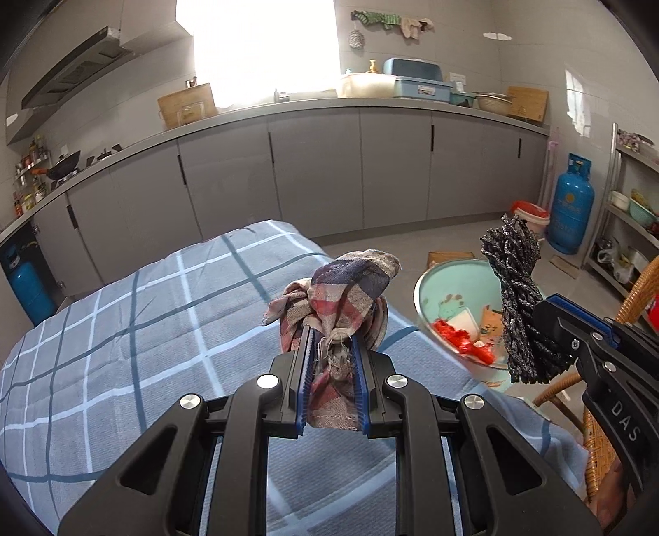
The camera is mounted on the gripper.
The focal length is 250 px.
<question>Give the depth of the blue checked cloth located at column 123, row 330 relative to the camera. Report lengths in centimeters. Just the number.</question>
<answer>28.2</answer>
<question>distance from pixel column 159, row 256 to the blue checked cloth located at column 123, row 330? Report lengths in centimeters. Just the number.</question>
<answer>109.0</answer>
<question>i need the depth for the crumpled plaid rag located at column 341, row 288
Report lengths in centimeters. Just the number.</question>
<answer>11.5</answer>
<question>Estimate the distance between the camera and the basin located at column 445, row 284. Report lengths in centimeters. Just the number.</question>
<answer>39.0</answer>
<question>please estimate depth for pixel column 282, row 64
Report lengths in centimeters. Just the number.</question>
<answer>119.5</answer>
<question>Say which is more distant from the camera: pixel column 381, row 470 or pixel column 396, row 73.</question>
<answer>pixel column 396, row 73</answer>
